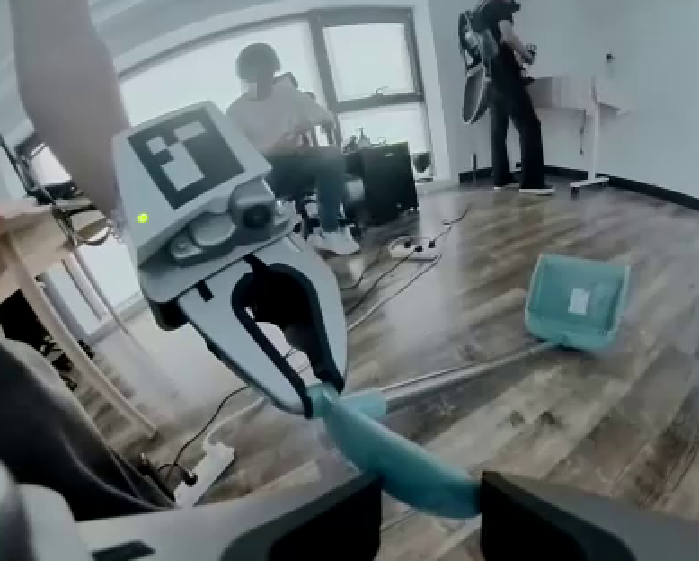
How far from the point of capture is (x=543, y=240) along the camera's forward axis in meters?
1.12

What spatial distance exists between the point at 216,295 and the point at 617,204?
237.4cm

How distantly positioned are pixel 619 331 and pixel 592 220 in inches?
42.68

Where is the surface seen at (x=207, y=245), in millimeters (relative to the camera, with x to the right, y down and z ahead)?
(-84, -23, 165)

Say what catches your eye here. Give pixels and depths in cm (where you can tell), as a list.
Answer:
- teal handle (401, 461)
- pan (579, 299): 53.8 cm

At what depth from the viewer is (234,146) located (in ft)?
0.57

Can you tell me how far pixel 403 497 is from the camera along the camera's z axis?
0.282 feet

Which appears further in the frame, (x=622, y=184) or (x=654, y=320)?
(x=622, y=184)

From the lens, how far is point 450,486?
0.08m

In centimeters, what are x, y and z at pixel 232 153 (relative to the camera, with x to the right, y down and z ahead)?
(-7.5, -8.0, 17.2)

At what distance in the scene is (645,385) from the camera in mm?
342

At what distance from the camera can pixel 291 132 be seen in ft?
5.14

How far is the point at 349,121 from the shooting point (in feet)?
8.52

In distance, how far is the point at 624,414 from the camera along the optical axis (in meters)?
0.32

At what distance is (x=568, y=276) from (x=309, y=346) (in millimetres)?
708

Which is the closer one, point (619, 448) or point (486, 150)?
point (619, 448)

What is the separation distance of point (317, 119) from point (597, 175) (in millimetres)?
2507

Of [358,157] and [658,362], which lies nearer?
[658,362]
